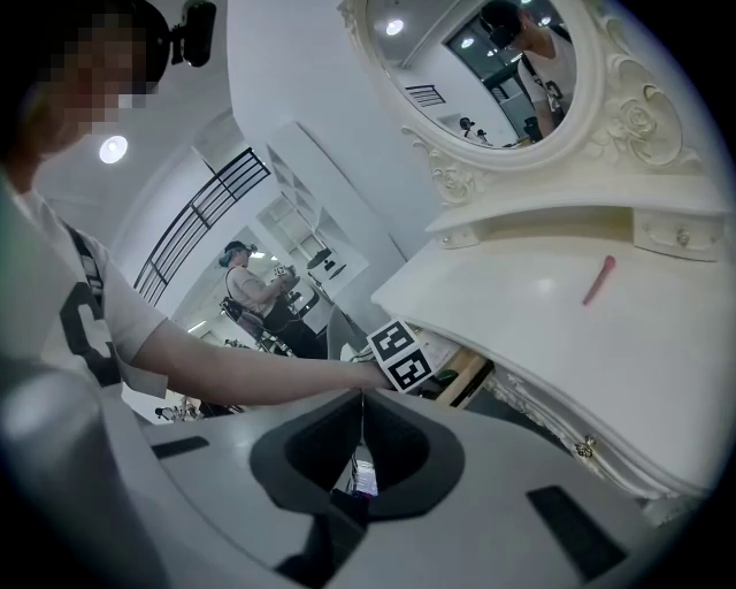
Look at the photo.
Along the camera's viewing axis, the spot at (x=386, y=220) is 106.5 cm out.
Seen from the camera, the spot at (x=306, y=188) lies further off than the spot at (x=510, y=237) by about 63.8 cm.
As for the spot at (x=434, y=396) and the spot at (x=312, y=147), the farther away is the spot at (x=312, y=147).
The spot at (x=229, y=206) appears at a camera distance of 265.2 cm.
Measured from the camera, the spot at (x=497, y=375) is 28.5 cm away.
